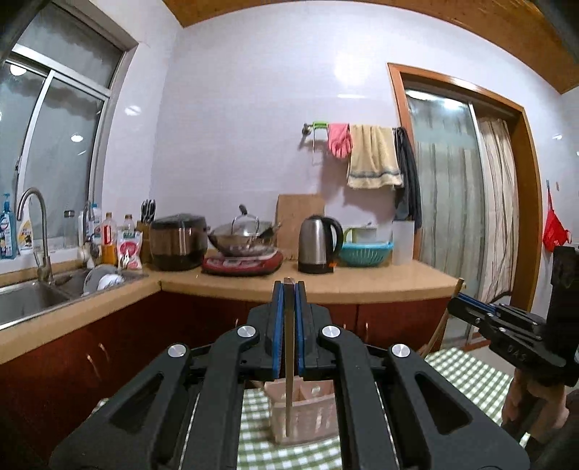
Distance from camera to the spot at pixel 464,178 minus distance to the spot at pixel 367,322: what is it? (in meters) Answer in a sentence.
The difference in camera distance, the spot at pixel 464,178 minus the spot at pixel 367,322, is 0.66 metres.
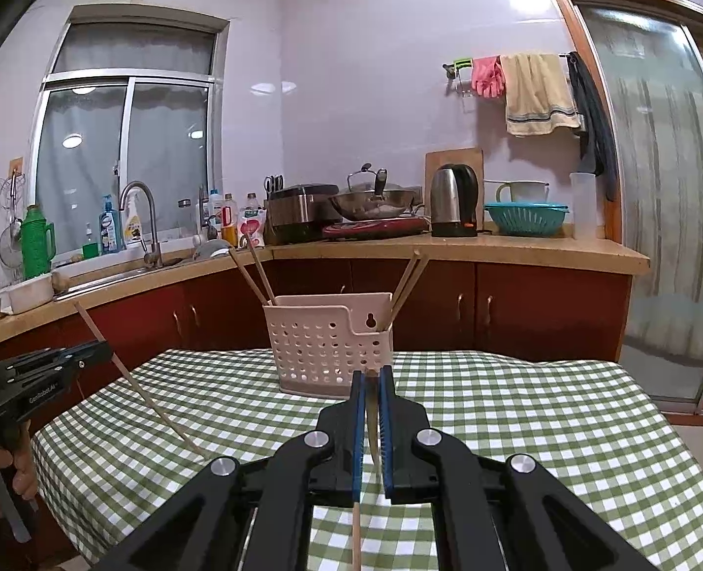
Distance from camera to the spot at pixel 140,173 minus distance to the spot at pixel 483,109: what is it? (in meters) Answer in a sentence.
The difference in camera distance, the spot at pixel 140,173 minus the spot at pixel 483,109, is 0.23 metres.
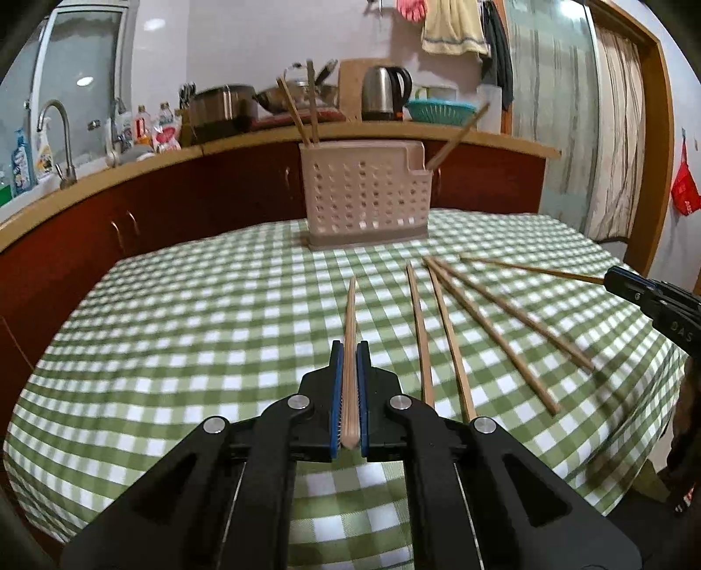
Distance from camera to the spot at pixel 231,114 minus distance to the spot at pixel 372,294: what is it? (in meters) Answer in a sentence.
The difference in camera distance, the spot at pixel 231,114 minus the spot at pixel 372,294, is 0.52 metres.
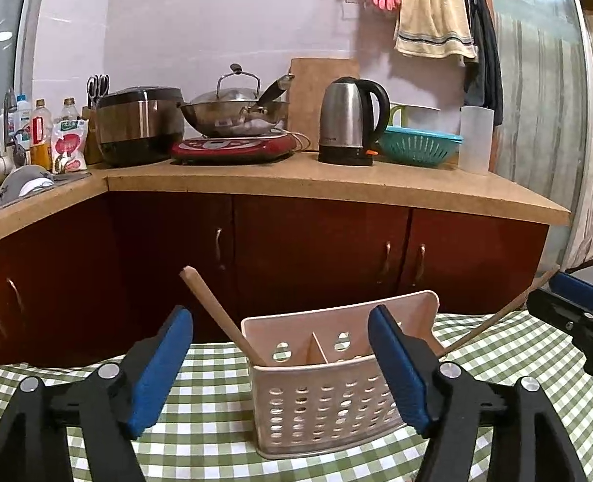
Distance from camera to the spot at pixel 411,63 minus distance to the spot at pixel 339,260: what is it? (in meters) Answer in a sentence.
The difference in camera distance, the spot at pixel 411,63 minus the spot at pixel 339,260, is 0.28 metres.
